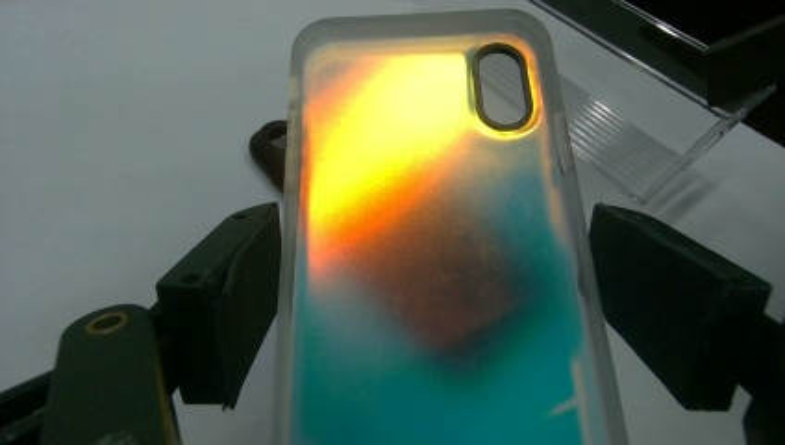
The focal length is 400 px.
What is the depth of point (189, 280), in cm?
6.5
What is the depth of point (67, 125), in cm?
20.3
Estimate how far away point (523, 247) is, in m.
0.08
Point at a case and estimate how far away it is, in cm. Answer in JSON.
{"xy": [436, 251], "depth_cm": 8.4}
